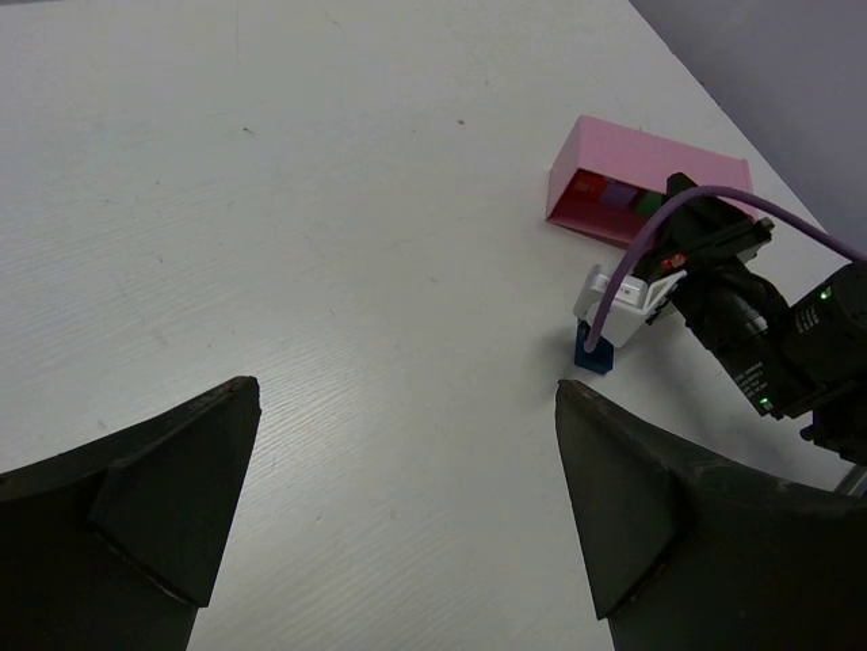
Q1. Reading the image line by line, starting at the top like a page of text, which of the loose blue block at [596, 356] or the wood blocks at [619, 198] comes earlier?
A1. The wood blocks

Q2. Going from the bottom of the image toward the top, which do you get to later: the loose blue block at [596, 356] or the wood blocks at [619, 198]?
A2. The wood blocks

